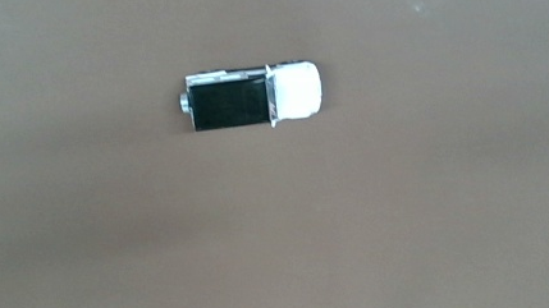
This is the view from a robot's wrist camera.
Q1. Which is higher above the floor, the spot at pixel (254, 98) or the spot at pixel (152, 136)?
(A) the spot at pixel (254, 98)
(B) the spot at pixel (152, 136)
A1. A

